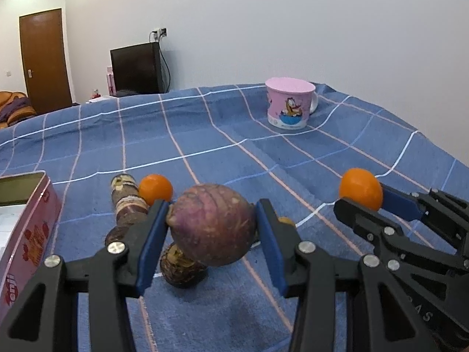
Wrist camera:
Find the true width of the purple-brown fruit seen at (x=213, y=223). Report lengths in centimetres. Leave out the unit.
4.5
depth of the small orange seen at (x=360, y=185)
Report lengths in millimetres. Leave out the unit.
129
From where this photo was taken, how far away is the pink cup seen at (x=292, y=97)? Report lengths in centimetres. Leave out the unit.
38.6
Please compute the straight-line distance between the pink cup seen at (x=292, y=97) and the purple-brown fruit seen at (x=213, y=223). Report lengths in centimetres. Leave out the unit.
34.5
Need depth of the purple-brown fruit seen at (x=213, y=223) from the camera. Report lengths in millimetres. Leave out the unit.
101
